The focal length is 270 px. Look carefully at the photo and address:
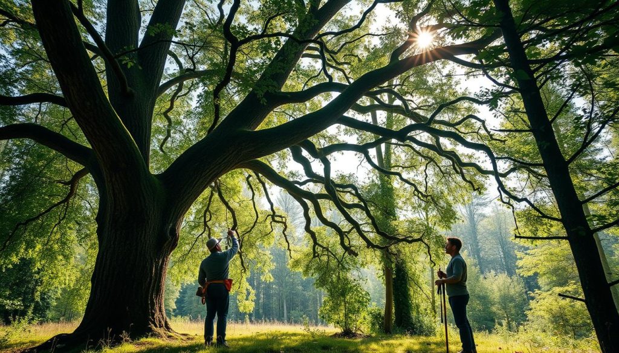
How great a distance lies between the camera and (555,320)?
14.3 m

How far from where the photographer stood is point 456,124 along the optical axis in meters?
6.01

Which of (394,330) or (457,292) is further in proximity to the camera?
(394,330)

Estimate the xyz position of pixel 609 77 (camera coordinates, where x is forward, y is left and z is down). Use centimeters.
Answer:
(447, -492, -163)

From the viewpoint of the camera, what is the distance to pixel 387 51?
705 centimetres

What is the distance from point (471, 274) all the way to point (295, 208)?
2362 centimetres

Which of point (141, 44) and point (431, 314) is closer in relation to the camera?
point (141, 44)

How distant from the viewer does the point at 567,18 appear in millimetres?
1933

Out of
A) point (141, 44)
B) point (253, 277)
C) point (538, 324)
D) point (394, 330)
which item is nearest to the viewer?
point (141, 44)

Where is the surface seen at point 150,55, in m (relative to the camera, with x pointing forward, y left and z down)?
(6.03, 3.51, -2.69)

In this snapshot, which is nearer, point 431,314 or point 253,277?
point 431,314

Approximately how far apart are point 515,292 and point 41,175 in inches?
1383

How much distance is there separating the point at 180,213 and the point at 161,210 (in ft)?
1.30

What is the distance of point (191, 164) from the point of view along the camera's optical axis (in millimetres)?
4746

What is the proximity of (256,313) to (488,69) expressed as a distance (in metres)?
44.1

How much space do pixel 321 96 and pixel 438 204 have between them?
5.15m

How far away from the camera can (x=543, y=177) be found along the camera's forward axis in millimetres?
6102

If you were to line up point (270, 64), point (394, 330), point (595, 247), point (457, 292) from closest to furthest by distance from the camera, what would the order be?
point (595, 247), point (457, 292), point (270, 64), point (394, 330)

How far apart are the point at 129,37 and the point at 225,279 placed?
5599mm

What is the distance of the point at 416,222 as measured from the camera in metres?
7.48

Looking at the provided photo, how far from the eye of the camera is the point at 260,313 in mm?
38438

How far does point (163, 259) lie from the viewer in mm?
4812

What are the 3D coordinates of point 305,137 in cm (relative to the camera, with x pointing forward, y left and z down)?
(496, 7, -71)
